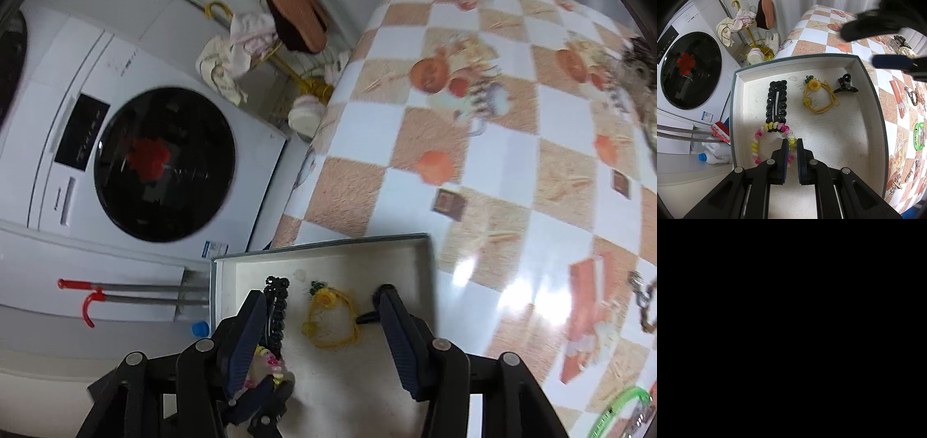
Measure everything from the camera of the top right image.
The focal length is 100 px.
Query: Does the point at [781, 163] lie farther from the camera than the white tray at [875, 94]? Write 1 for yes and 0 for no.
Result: 0
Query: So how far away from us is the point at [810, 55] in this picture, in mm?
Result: 138 millimeters
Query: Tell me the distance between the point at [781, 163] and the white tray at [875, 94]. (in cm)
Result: 15.4 centimeters
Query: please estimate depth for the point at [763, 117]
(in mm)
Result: 152 millimeters
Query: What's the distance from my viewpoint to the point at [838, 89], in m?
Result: 0.142 meters
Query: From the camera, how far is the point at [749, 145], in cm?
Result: 14.4 centimeters
